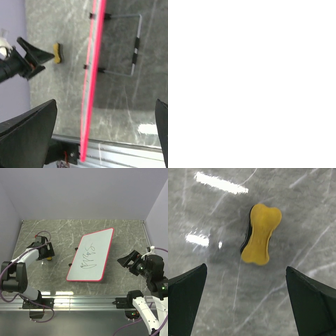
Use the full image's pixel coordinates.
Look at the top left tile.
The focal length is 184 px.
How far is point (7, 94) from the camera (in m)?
0.82
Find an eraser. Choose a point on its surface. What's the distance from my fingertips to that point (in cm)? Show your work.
Where the fingertips would meet: at (105, 104), depth ~ 14.9 cm
Eraser: at (58, 52), depth ~ 66.2 cm
Ahead = object depth - fingertip depth = 66.2 - 14.9 = 51.3 cm
Right of the fingertips ~ -18.8 cm
Down from the fingertips ~ -12.4 cm
Straight-line distance = sqrt(ahead**2 + right**2 + down**2) = sqrt(51.3**2 + (-18.8)**2 + (-12.4)**2) = 56.0 cm
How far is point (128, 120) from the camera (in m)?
0.47
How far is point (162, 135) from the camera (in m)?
0.13
